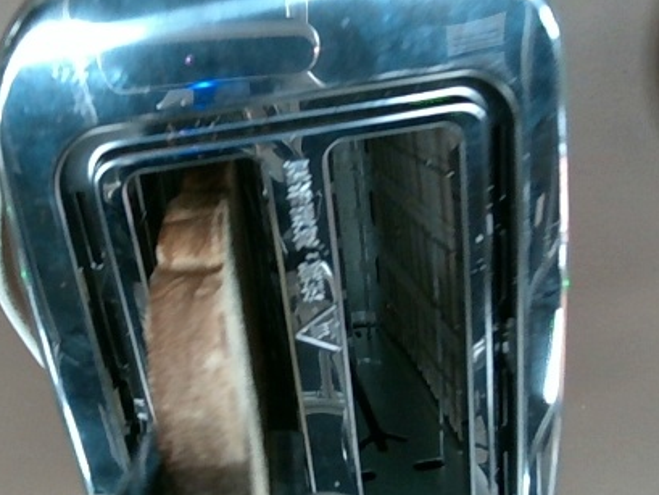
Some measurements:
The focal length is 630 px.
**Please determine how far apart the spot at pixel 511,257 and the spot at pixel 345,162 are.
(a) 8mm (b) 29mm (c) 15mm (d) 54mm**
d

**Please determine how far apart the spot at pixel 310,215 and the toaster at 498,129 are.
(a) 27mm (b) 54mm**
b

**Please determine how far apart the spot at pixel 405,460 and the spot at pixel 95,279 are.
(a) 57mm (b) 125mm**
b

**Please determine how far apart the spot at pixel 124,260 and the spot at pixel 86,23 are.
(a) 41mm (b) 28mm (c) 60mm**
c

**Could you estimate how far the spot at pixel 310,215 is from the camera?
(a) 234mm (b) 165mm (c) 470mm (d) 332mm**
b

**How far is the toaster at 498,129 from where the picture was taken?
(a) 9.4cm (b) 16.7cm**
b

